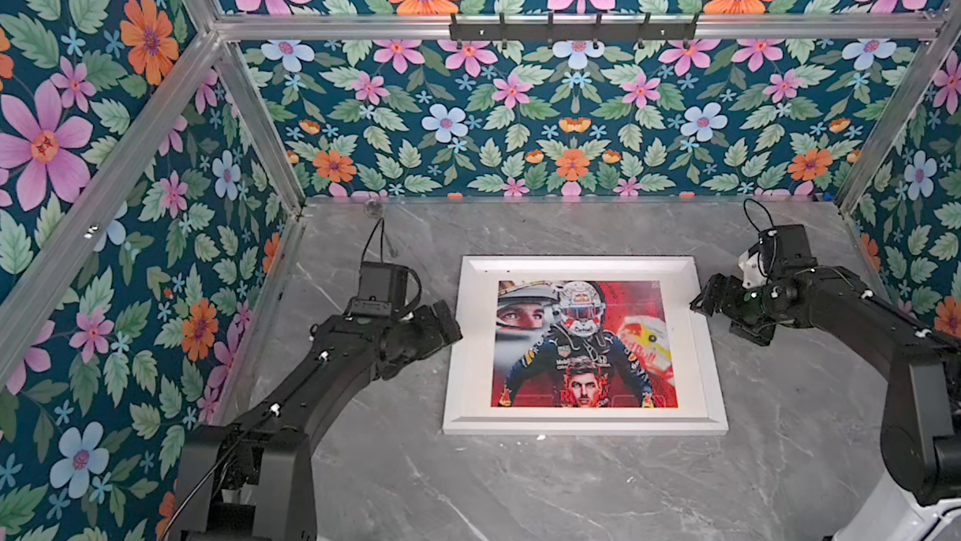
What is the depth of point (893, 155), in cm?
111.4
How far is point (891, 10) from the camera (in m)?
0.94
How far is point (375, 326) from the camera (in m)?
0.65
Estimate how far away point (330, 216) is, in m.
1.22
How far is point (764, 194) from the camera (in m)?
1.26
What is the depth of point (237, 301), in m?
1.06
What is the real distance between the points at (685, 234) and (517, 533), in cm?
64.7
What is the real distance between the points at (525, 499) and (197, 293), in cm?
62.1
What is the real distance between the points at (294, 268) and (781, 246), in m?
0.88
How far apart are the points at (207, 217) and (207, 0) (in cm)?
34.4
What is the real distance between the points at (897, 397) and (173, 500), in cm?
60.5
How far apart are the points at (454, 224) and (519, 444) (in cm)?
48.1
